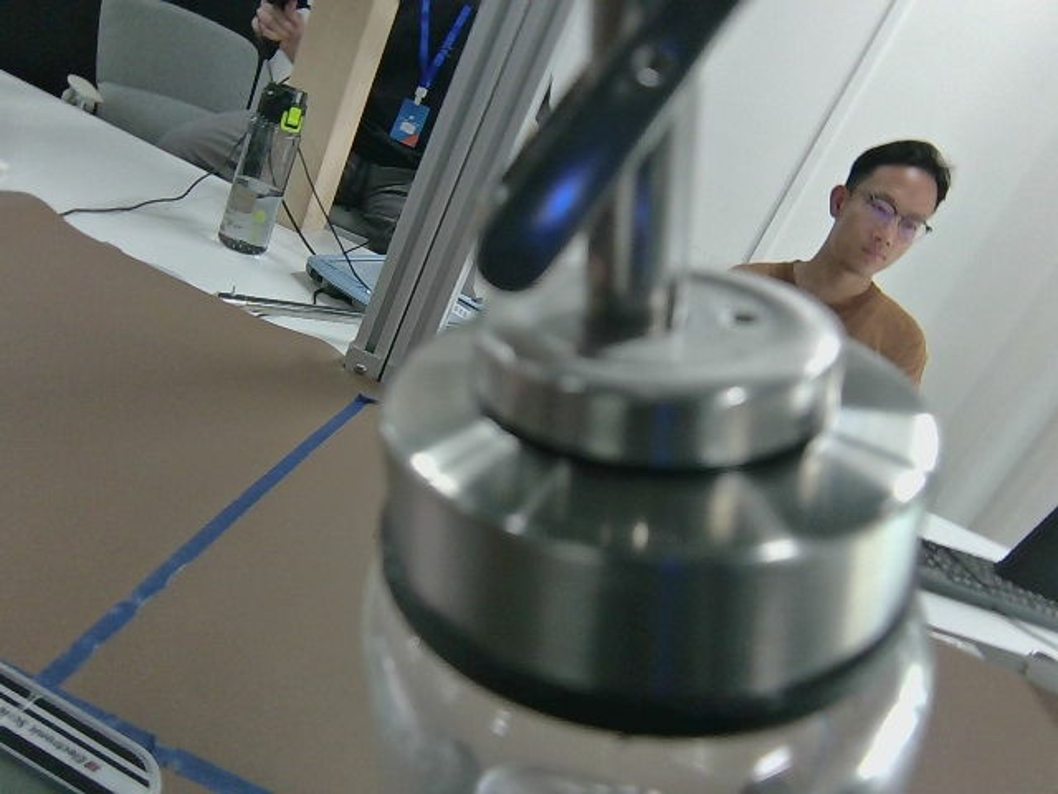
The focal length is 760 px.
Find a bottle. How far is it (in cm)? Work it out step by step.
Location: (273, 136)
Endpoints: (239, 250), (288, 87)
Apparent size = √((288 − 239)² + (250 − 87)²) = 170 px
Actual size ≈ 23.6 cm
Distance = focal length × actual size ÷ apparent size = 760 × 23.6 ÷ 170 = 105.5 cm
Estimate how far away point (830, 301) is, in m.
1.621
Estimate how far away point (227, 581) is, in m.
0.386
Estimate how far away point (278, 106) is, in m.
1.020
